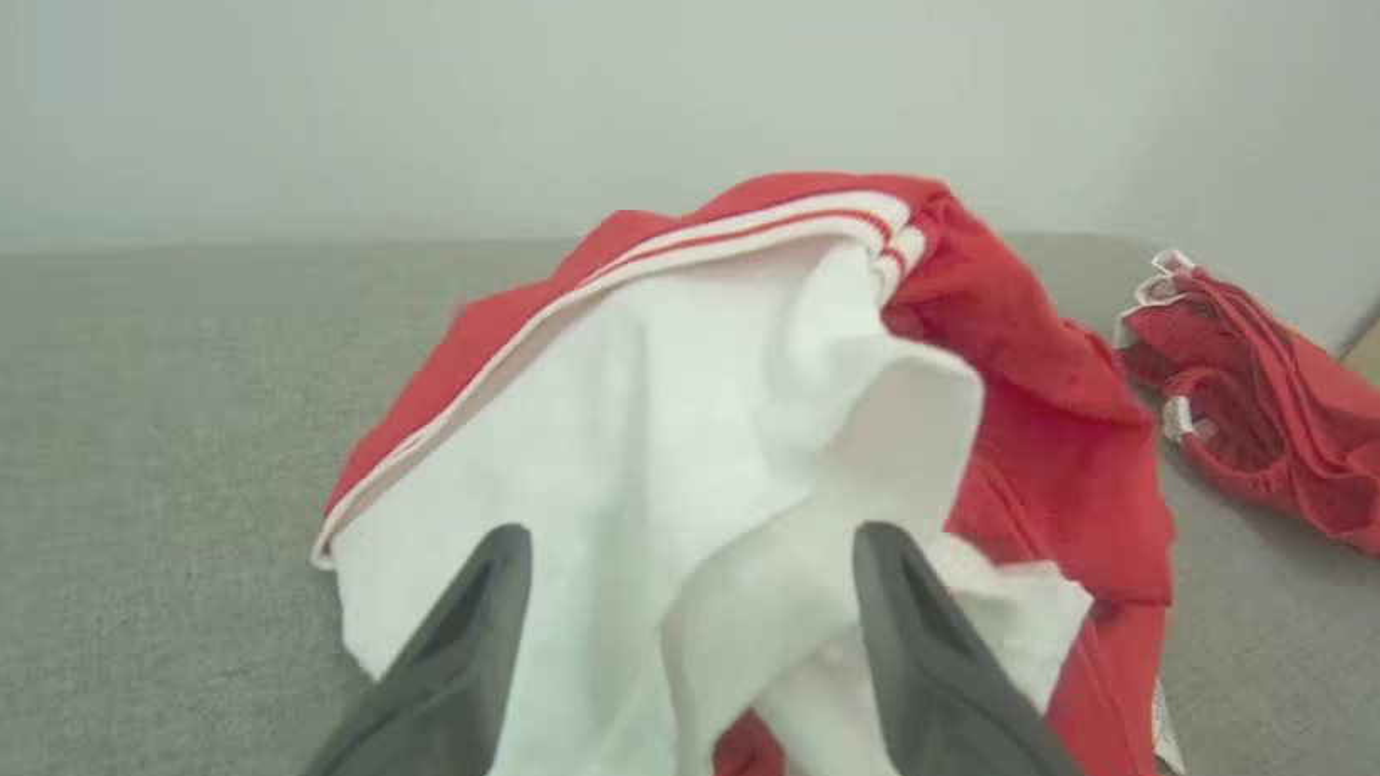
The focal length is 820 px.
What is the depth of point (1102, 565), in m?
0.213
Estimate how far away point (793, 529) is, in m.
0.118
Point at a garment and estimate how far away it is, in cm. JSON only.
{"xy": [789, 368], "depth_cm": 12.8}
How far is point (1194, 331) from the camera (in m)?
0.353
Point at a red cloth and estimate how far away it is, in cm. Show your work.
Position in the image: (1320, 452)
Opposite edges: (1292, 513), (1373, 388)
Apparent size = sqrt((1373 - 1292)**2 + (513 - 388)**2) = 149 px
Real size ~ 6.0 cm
Distance from the camera = focal length * real size / apparent size = 820 * 6.0 / 149 = 33.0 cm
